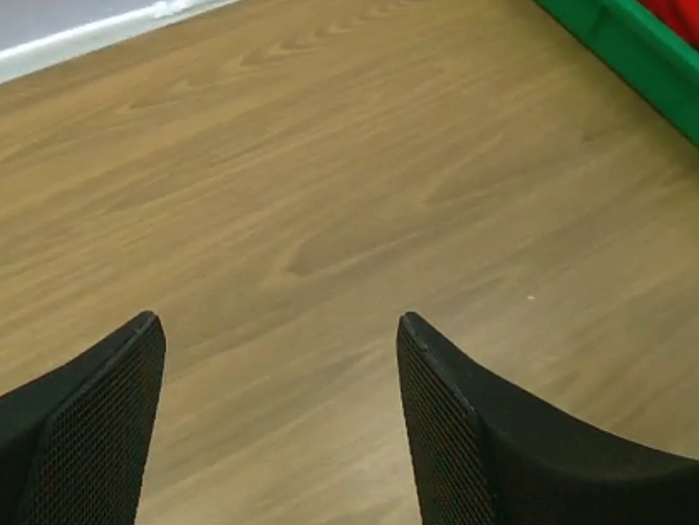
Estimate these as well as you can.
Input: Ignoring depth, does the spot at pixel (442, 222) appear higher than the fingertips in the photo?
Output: Yes.
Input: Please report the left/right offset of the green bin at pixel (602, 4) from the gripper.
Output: Approximately 22.4 cm to the right.
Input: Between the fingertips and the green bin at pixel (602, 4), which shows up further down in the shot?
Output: The fingertips are further down in the shot.
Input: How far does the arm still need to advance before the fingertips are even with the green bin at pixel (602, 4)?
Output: Approx. 35.8 cm.
